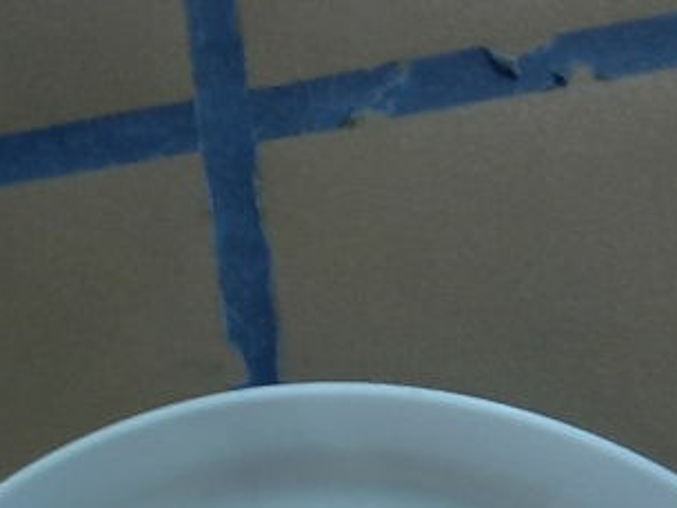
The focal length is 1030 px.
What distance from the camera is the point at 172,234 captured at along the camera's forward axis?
0.596 ft

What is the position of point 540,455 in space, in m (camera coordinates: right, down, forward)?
(0.030, 0.030, 0.153)

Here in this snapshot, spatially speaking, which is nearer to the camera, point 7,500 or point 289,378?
point 7,500

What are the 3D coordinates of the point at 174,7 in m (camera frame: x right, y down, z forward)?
(-0.030, -0.045, 0.191)

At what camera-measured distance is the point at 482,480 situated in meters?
0.158

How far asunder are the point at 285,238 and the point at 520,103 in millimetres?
46

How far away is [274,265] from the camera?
17.9 cm

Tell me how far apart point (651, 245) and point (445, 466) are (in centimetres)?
5.1

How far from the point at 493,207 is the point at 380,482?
0.167 ft

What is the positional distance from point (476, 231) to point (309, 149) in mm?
32

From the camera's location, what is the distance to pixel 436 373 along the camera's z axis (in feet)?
0.565

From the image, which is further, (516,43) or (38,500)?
(516,43)

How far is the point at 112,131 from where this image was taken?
0.613 feet

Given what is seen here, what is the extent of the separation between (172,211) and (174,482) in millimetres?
49

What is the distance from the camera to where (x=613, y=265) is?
17.4 cm

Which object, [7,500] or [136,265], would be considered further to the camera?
[136,265]

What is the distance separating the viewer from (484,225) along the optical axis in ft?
0.582

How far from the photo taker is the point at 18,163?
18.7cm

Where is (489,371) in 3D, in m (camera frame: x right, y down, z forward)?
(0.025, 0.020, 0.172)

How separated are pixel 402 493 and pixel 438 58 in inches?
2.99

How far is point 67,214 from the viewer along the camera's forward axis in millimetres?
184
